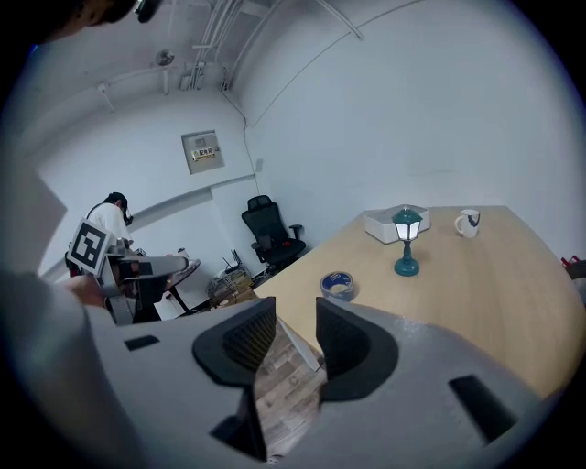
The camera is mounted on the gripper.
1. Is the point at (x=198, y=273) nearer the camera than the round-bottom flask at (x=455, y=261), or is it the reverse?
I can't tell, because I don't see any round-bottom flask.
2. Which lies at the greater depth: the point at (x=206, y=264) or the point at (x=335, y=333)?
the point at (x=206, y=264)
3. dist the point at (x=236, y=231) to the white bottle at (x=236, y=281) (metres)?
I can't tell, because I don't see any white bottle.
